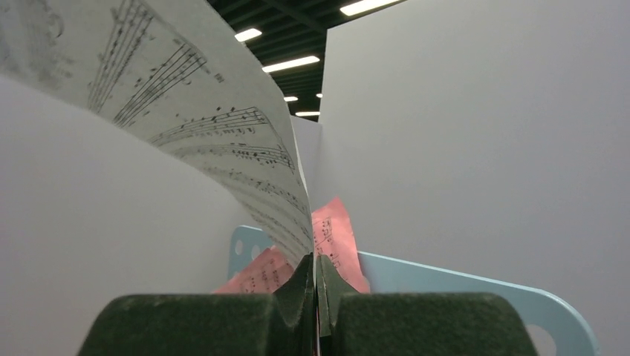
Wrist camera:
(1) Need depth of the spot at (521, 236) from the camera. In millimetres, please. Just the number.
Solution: 536
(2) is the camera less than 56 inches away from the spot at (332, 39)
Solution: yes
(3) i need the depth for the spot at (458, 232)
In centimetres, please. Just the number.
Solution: 61.3
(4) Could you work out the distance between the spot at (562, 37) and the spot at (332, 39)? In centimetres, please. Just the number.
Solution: 57.7
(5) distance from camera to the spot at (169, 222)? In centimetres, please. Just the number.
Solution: 70.7
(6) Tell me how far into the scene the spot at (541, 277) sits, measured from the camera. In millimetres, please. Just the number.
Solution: 510
